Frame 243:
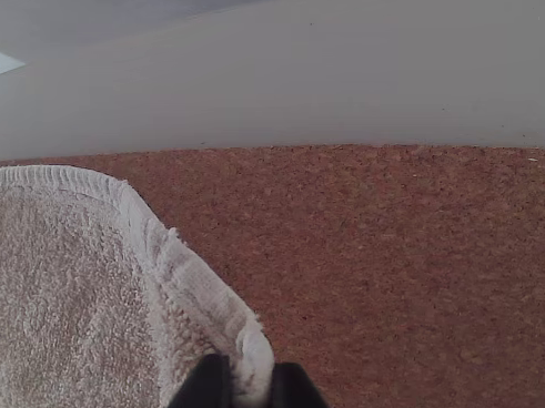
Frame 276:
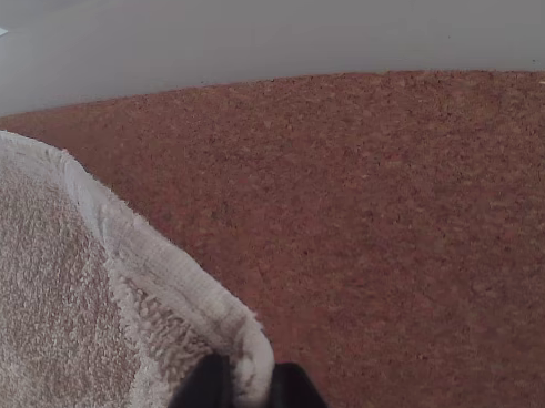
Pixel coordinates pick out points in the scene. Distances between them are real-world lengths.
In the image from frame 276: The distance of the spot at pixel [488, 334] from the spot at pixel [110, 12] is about 7.4 inches.
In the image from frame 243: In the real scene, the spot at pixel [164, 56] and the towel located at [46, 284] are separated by 3.8 inches, point to point.
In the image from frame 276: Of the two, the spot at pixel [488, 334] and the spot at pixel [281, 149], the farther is the spot at pixel [281, 149].
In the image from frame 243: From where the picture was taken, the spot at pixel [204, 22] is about 8.3 inches away.
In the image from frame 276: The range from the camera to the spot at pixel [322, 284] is 5.8 inches.
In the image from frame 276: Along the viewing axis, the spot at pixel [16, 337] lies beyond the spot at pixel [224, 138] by 1.4 inches.
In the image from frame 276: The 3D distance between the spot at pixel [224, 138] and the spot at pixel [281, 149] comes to 0.8 inches.
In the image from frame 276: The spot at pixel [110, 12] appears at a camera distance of 9.0 inches.
